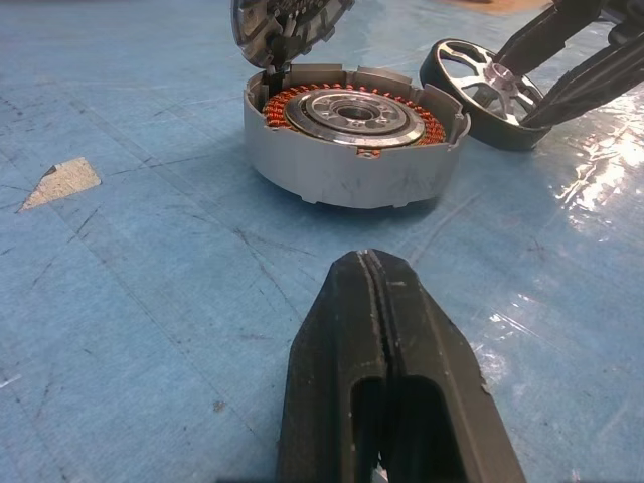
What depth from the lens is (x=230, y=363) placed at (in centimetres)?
10.3

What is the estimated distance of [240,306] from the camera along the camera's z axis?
0.388 feet

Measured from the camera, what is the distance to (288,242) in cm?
14.2

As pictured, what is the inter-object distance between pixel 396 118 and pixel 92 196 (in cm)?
12.7

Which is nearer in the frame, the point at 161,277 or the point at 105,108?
the point at 161,277

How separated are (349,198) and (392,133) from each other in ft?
0.120

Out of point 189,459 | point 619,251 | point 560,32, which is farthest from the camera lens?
point 560,32

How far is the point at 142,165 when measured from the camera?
0.561 ft

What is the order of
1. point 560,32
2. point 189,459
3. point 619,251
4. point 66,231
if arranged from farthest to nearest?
1. point 560,32
2. point 619,251
3. point 66,231
4. point 189,459

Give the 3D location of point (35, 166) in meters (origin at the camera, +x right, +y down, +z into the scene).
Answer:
(-0.118, -0.032, 0.162)

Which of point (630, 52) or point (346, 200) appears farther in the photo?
point (630, 52)

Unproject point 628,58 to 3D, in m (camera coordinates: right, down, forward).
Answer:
(0.144, -0.087, 0.184)

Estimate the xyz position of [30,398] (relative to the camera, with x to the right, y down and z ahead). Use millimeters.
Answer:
(-67, 36, 91)

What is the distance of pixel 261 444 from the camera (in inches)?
3.50

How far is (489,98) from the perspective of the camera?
0.229 meters

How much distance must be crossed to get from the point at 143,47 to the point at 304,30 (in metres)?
0.162

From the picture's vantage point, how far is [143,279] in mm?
122

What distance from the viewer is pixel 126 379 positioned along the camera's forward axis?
9.7cm

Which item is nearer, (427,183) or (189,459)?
(189,459)

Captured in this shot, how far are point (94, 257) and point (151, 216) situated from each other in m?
0.026

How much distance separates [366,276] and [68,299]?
3.50 inches

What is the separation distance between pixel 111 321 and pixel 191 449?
44 mm

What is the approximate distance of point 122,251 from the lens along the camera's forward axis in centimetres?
13.0
